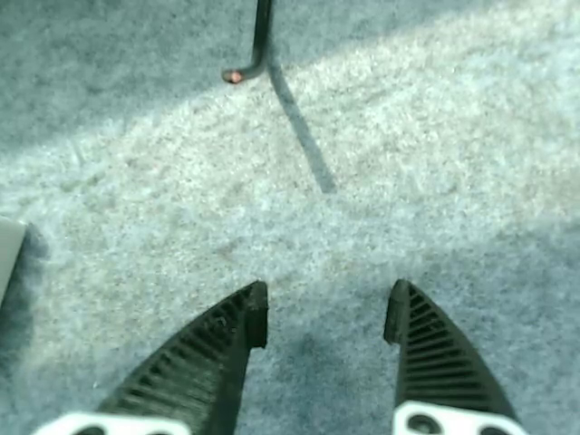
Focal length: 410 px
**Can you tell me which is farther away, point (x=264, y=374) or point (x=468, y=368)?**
point (x=264, y=374)

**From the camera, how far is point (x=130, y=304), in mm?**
139

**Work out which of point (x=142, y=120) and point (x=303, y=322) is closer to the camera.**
point (x=303, y=322)

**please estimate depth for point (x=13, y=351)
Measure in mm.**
139

